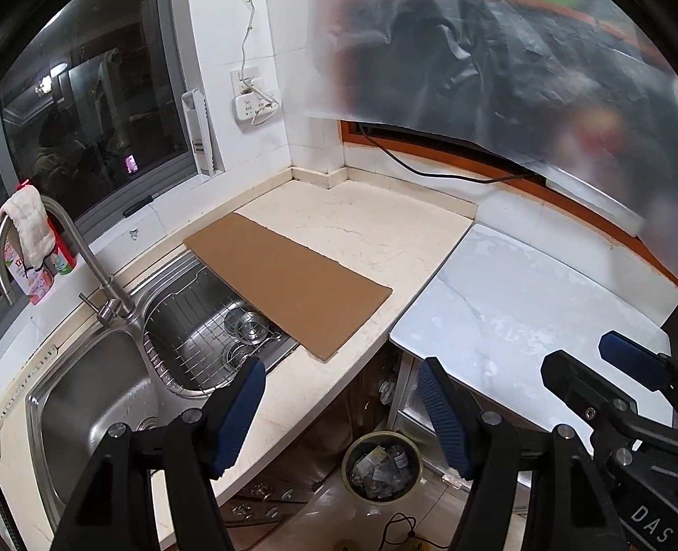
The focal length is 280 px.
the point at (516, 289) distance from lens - 43.3 centimetres
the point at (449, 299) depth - 43.2 centimetres
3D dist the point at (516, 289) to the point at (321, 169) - 59.5 centimetres
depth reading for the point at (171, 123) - 58.1 centimetres
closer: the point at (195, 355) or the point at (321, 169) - the point at (195, 355)
